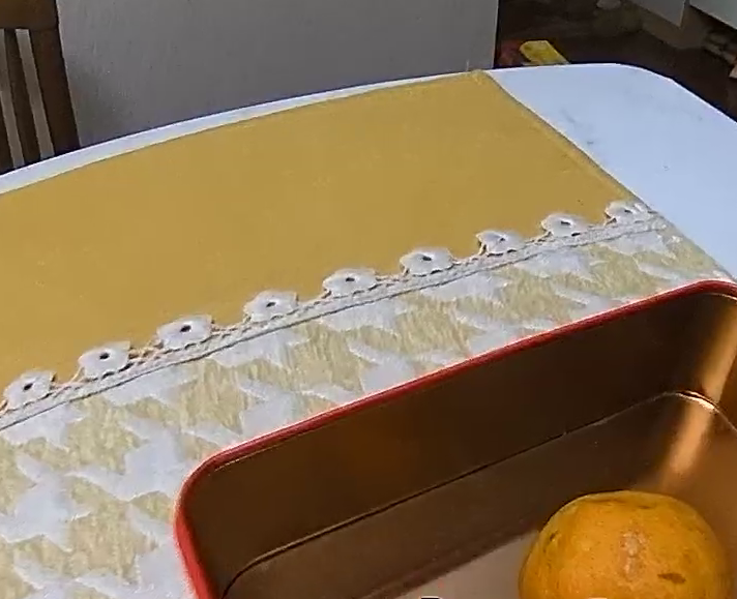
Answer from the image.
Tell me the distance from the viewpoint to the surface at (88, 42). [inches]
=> It's roughly 40 in from the lens.
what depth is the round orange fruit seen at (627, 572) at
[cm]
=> 16 cm or so.
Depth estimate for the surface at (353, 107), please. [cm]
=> The depth is 45 cm.
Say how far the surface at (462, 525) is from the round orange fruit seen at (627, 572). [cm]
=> Roughly 8 cm.
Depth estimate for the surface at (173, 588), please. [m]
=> Looks like 0.22 m.
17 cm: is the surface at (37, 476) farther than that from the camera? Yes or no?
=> yes
